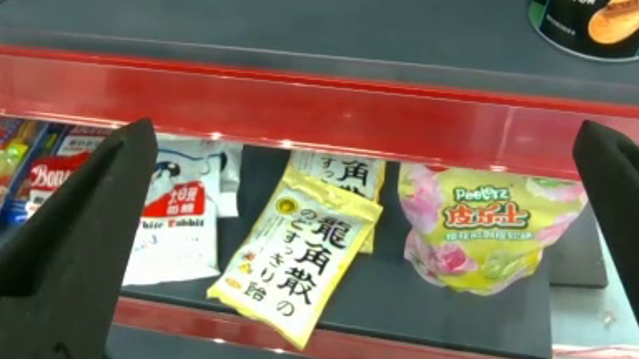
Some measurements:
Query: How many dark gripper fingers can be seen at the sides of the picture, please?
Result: Two
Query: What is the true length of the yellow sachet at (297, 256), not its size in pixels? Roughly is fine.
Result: 19 cm
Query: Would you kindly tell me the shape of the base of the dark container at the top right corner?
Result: Round
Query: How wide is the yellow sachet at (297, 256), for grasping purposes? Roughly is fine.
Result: 12 cm
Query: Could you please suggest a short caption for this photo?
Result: Sweets on a store shelf
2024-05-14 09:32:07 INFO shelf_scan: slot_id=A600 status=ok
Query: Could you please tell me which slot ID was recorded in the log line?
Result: The slot ID recorded was A600.
